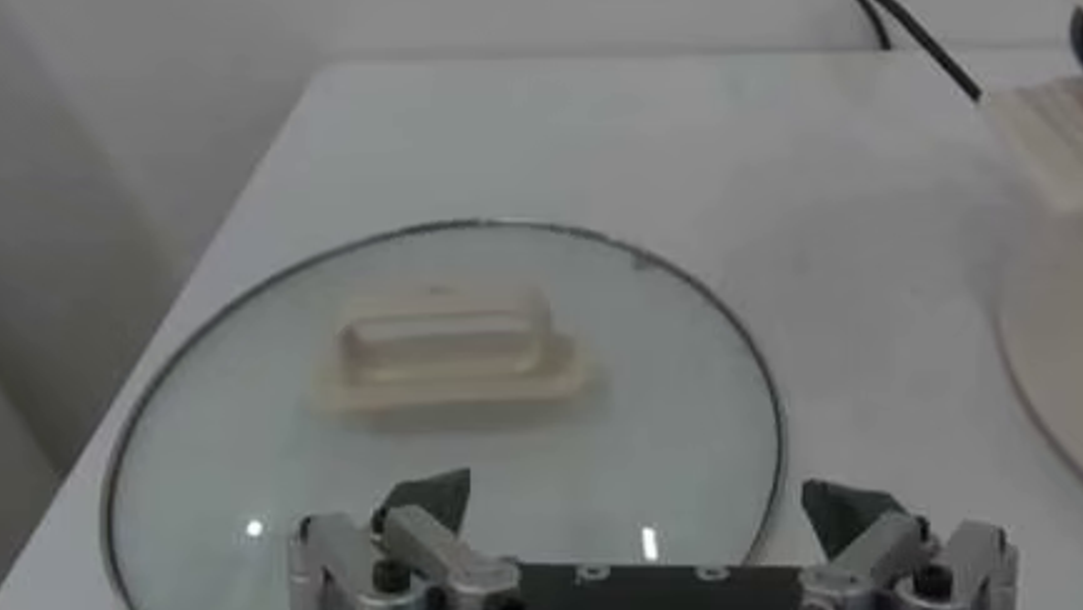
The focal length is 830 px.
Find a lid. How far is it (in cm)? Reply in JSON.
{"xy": [516, 351], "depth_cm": 33.1}
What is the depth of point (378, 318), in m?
0.324
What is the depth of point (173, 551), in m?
0.303
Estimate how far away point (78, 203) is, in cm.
70.7
